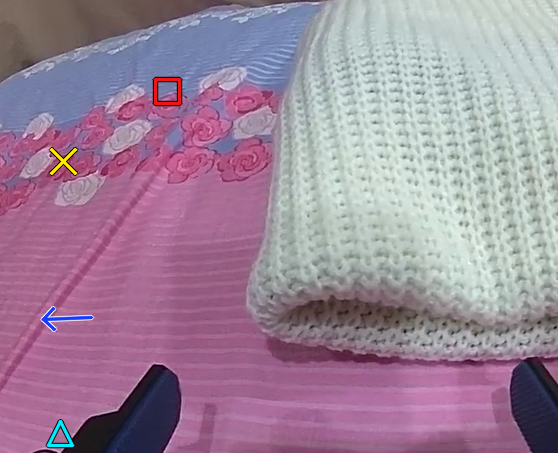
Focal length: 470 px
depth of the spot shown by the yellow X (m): 0.322
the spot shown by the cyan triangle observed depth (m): 0.153
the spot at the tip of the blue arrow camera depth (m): 0.198
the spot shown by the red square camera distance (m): 0.349
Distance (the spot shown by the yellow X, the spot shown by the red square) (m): 0.097
